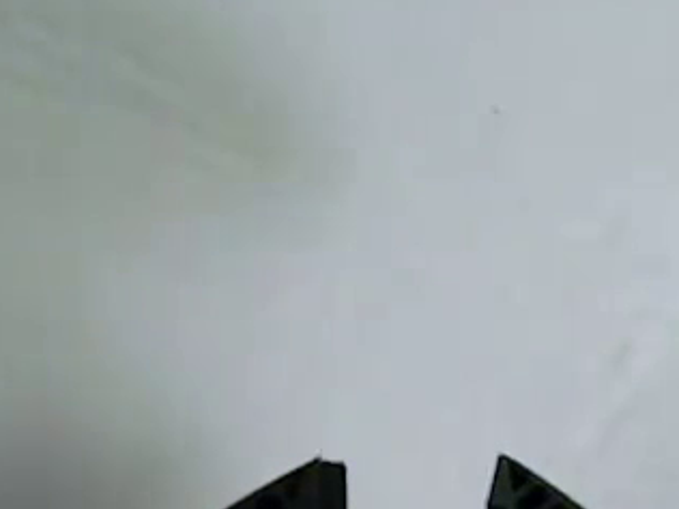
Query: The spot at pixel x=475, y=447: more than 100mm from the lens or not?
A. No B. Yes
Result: B
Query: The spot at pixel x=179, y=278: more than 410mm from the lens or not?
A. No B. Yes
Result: A
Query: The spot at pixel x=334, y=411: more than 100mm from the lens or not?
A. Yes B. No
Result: A
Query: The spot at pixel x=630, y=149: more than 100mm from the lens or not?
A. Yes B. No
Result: A
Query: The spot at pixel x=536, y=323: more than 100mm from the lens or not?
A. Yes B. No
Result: A
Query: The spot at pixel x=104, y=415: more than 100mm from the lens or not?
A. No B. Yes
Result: B
